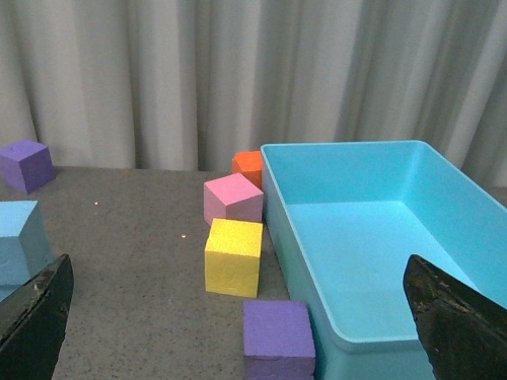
[request] Cropping away the half of the image with the part of the teal bin seen at 351,208, which half would be kept, right or left?
[reply] left
[request] Which way should the teal bin seen at 351,208 slide to reach the nearer side edge of the photo, right or left?
[reply] right
